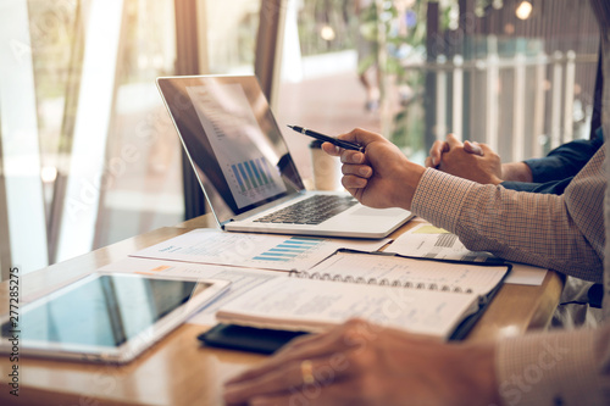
Query: Estimate the distance between the camera and the laptop.
Result: 131.6 centimeters
Query: The dark suit sleeve or the paper with colored bars, which one's closer?
Result: the paper with colored bars
Query: Order the spiral binding wire and the laptop keyboard by distance to the camera: which is closest?
Result: the spiral binding wire
Query: Depth to the spiral notebook, please.
Result: 88.2 centimeters
